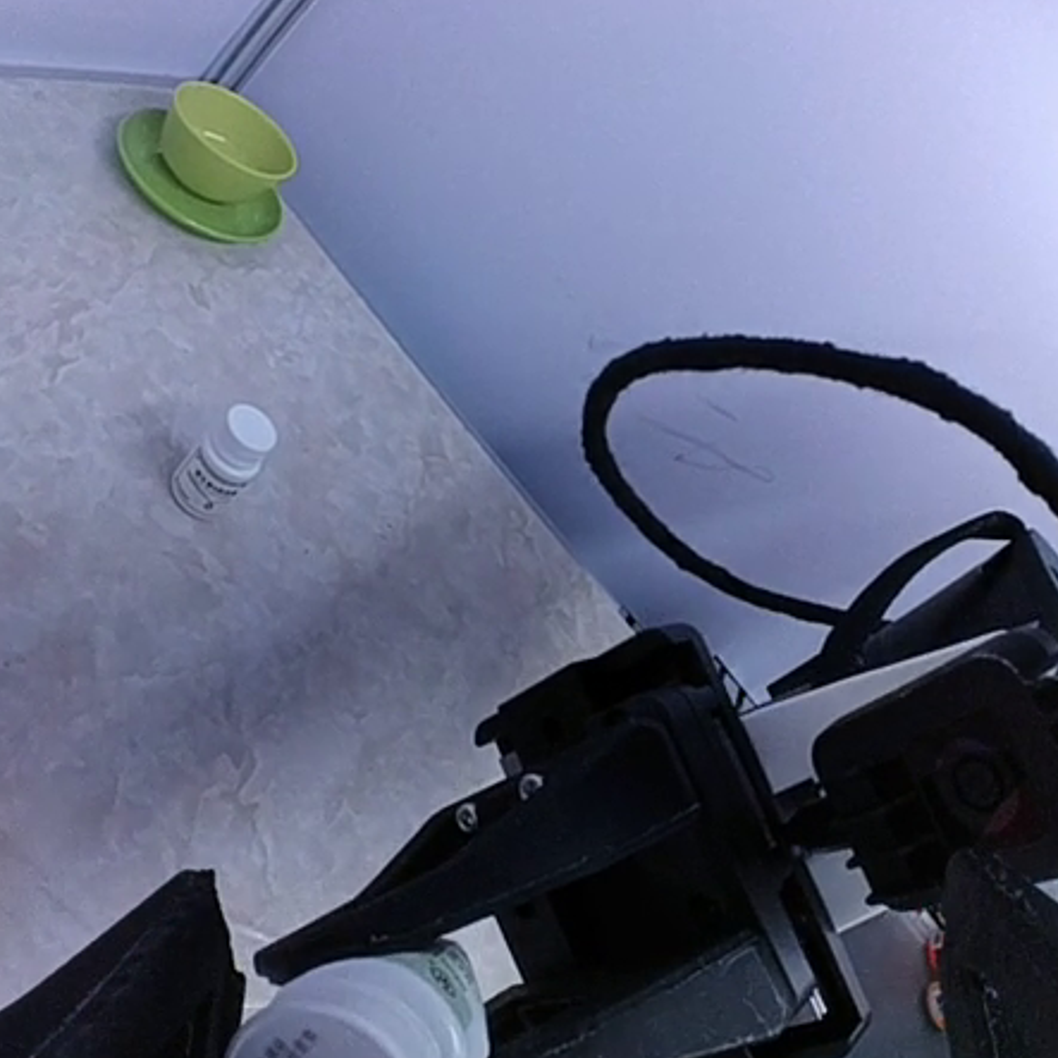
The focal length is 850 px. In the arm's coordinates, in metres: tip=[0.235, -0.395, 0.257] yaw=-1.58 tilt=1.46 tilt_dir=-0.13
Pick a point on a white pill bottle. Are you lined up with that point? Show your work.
White pill bottle: pixel (390, 1013)
Going straight down, the gripper lands at: (444, 975)
Gap right in the picture ~ -0.012 m
Gap up in the picture ~ -0.011 m
Picture right, in the arm's axes = (cos(yaw), sin(yaw)) = (cos(-1.58), sin(-1.58)) = (-0.009, -1.000)
Picture up, in the arm's axes = (-sin(yaw), cos(yaw)) = (1.000, -0.009)
Move = gap right * picture right + gap up * picture up = -0.012 * (-0.009, -1.000) + (-0.011) * (1.000, -0.009) = (-0.011, 0.012) m
Goal = tip + move = (0.235, -0.395) + (-0.011, 0.012) = (0.224, -0.383) m
Distance to move = sqrt((-0.011)**2 + 0.012**2) = 0.016 m
Lined up (within 0.02 m)? 0.016 < 0.02, so yes
